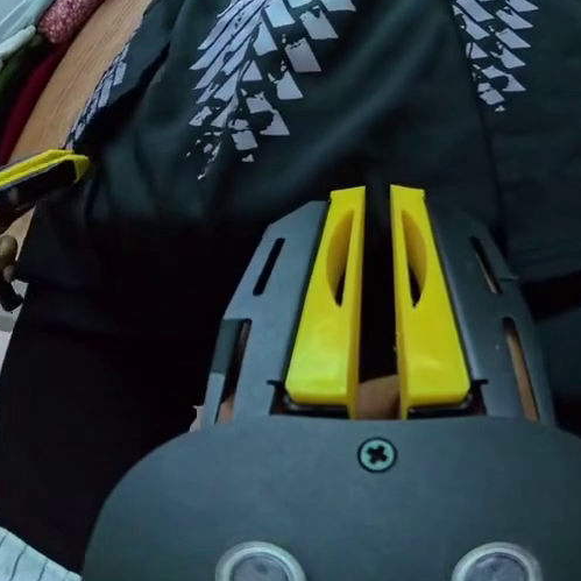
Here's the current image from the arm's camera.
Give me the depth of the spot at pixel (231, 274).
It's about 8.7 in away.
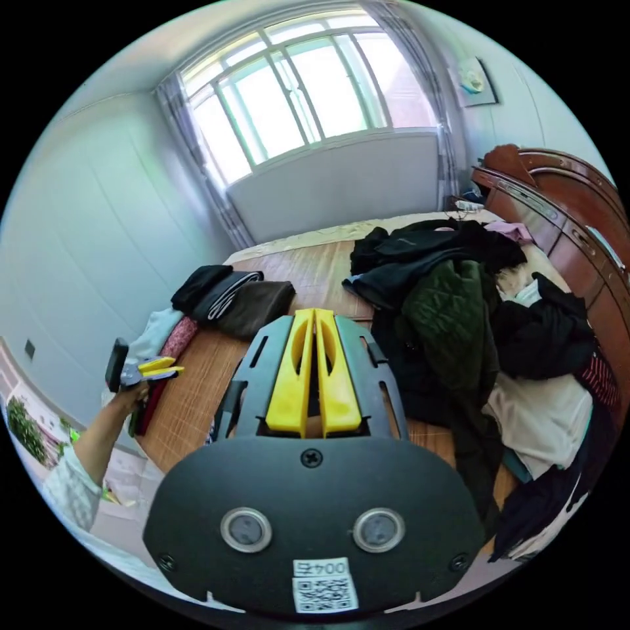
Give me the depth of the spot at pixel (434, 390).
It's about 15.4 in away.
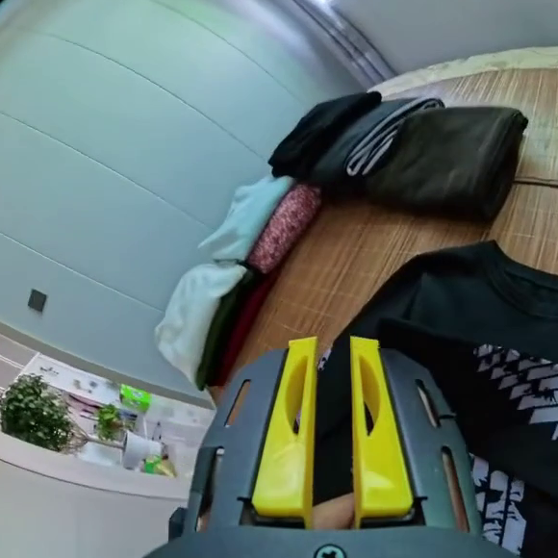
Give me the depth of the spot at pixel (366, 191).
It's about 28.0 in away.
